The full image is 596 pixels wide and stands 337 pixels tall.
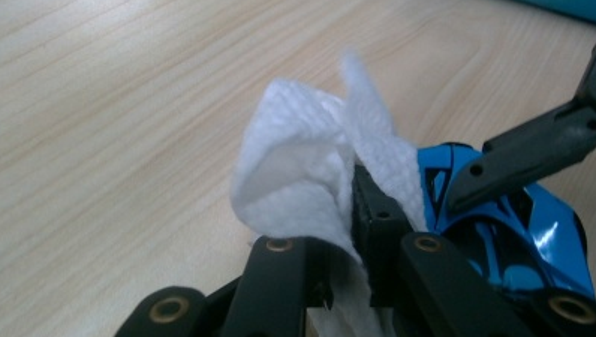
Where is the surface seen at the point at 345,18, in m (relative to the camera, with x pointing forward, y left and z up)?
(0.160, -0.023, 0.074)

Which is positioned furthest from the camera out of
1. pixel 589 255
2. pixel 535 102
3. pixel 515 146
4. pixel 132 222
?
pixel 535 102

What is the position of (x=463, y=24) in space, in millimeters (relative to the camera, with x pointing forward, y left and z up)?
(172, -89, 77)

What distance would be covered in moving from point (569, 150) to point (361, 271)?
5.7 cm

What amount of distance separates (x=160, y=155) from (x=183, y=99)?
0.082ft

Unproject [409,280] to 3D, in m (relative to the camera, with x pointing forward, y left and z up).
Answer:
(0.061, -0.021, -0.022)

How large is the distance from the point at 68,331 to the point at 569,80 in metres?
0.241

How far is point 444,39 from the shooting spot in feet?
0.541

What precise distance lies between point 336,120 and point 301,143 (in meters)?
0.014

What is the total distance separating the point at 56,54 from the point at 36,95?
0.019 metres

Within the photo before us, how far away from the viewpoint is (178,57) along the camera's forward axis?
13.6 centimetres

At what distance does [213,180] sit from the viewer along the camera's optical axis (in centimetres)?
11.7

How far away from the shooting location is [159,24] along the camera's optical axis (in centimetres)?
14.1

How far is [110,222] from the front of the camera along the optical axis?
106mm

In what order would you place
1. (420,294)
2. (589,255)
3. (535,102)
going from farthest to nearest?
(535,102) → (589,255) → (420,294)

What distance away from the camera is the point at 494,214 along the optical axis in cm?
10.4

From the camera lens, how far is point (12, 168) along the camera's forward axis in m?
0.109

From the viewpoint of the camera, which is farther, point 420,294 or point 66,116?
point 66,116

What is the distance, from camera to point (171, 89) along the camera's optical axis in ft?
0.425

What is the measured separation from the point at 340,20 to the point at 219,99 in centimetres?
7.4

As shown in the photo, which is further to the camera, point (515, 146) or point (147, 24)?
point (147, 24)

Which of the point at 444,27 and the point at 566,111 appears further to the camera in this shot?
the point at 444,27

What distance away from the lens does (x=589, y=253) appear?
0.128m
